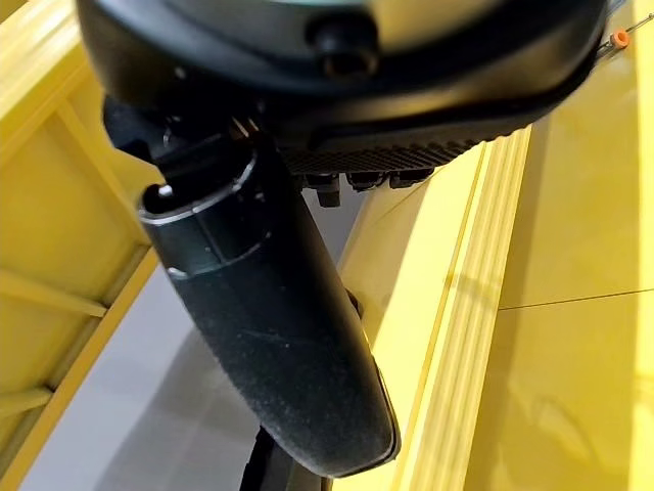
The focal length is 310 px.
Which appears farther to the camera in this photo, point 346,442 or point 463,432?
point 463,432

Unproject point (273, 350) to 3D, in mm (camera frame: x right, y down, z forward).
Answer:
(-11, 21, 65)

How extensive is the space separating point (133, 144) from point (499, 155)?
34.1 centimetres

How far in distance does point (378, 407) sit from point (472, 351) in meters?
0.19

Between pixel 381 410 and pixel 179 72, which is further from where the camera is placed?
pixel 381 410

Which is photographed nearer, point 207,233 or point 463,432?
point 207,233

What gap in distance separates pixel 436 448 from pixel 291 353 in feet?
0.67

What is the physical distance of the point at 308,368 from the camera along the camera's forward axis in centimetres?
6.9

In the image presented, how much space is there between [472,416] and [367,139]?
0.24 meters

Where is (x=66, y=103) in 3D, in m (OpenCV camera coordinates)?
(-0.199, -0.114, 0.239)

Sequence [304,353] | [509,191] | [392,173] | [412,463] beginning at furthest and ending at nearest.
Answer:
[509,191] → [412,463] → [392,173] → [304,353]

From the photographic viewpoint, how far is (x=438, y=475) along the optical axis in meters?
0.21

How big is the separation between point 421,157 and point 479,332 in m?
0.22

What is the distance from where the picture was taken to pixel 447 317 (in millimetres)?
248

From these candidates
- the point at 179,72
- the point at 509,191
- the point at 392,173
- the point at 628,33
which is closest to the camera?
the point at 179,72

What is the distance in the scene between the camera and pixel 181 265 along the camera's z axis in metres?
0.06

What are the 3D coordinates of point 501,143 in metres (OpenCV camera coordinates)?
(0.181, -0.111, 0.318)

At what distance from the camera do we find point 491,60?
1.88 inches

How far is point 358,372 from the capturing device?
0.249 feet

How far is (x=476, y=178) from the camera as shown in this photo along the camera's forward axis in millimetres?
306

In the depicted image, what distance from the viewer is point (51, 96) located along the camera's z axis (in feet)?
0.74

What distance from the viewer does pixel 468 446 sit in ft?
0.72

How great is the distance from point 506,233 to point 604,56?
0.73 metres
